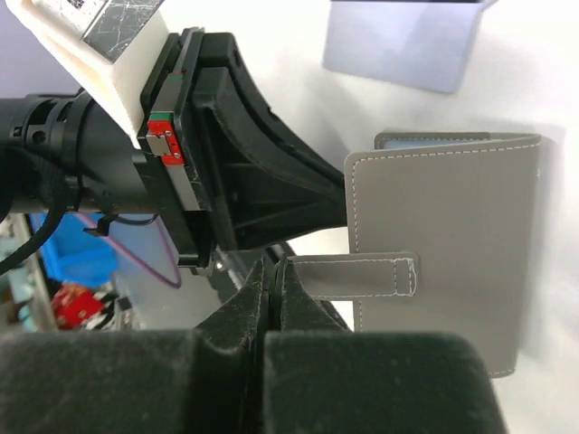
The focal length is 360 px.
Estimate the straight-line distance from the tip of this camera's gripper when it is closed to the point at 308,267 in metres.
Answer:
0.01

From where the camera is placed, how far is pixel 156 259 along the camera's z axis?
0.55 metres

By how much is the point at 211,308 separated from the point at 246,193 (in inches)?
11.38

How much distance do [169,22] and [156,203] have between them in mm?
281

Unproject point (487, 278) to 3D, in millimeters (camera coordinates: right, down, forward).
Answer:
(81, 25, 147)

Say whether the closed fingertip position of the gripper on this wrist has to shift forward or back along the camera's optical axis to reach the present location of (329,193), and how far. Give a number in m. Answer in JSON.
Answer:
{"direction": "forward", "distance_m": 0.037}

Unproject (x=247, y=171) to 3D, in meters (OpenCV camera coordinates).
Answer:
(-0.021, -0.023, 0.169)

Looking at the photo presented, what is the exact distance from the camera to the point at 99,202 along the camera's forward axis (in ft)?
0.54

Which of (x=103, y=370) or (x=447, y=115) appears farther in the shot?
(x=447, y=115)

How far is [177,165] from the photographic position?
0.14m

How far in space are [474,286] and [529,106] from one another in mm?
76

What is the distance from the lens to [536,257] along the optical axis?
0.15 meters

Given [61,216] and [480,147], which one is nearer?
[480,147]

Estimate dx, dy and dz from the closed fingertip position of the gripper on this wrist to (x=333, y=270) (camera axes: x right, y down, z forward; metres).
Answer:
(0.023, 0.002, 0.000)

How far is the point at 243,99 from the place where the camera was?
15.6 cm

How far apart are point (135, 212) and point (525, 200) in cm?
17.2

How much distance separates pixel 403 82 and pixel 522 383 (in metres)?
0.16

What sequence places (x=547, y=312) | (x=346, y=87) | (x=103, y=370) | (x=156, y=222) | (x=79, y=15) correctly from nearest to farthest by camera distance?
(x=103, y=370) → (x=79, y=15) → (x=547, y=312) → (x=346, y=87) → (x=156, y=222)

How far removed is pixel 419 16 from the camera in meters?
0.16

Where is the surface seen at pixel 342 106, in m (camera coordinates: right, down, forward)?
(0.030, -0.068, 0.212)

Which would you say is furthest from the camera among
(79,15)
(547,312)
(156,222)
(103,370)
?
(156,222)

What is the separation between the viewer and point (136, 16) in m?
0.09

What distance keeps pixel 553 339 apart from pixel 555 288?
0.02 meters

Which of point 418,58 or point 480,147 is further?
point 418,58

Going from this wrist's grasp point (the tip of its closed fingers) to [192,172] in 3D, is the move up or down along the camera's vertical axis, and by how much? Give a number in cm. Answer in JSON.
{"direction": "up", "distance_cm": 3.8}

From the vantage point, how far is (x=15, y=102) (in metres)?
0.16

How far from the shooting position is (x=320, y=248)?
25.8 centimetres
